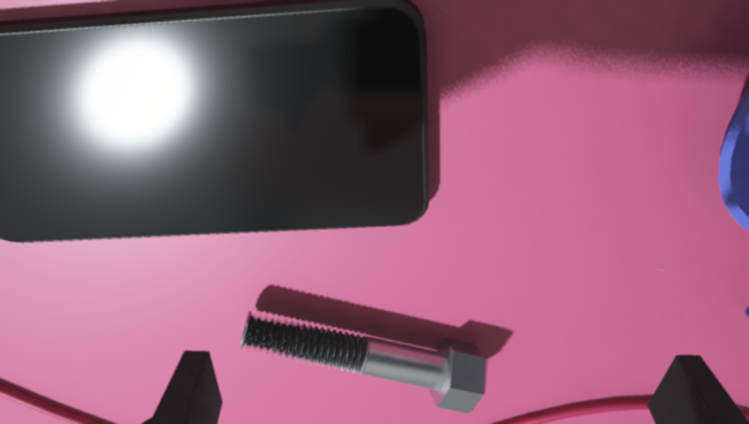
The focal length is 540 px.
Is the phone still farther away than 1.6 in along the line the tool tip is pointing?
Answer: Yes.
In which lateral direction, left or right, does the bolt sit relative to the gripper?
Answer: Left.
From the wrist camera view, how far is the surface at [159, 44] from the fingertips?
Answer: Roughly 4.5 in.
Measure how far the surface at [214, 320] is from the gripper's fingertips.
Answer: Roughly 5.2 in.
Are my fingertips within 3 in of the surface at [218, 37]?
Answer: No.
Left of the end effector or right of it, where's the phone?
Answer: Left.
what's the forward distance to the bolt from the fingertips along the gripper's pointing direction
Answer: Roughly 2.3 in.
